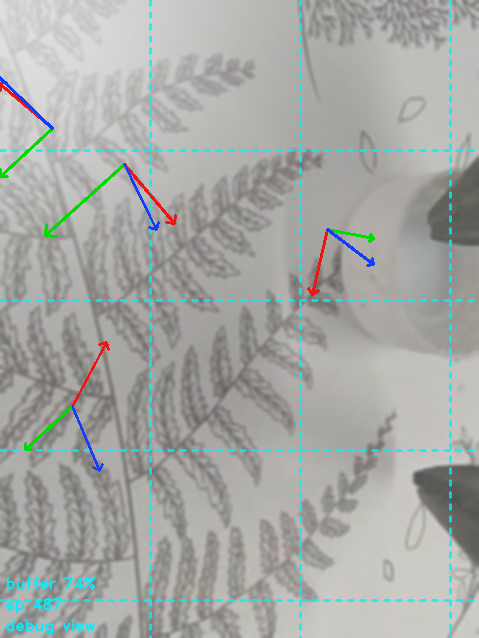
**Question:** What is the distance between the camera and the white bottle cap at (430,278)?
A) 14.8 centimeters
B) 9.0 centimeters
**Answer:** A) 14.8 centimeters

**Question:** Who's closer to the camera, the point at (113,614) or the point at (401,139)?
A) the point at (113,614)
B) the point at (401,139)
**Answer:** A) the point at (113,614)

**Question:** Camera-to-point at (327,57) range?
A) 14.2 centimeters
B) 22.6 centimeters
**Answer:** A) 14.2 centimeters

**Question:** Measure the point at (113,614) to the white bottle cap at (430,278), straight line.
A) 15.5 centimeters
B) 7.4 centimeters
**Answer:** B) 7.4 centimeters

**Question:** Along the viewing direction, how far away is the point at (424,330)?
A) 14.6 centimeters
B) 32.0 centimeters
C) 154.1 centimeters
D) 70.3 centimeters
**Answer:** A) 14.6 centimeters

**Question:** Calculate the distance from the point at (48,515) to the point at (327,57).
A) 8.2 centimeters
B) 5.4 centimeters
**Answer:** A) 8.2 centimeters

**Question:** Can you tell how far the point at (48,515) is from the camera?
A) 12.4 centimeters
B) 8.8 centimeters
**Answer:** A) 12.4 centimeters

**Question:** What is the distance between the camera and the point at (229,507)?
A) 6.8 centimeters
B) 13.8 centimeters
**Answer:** B) 13.8 centimeters

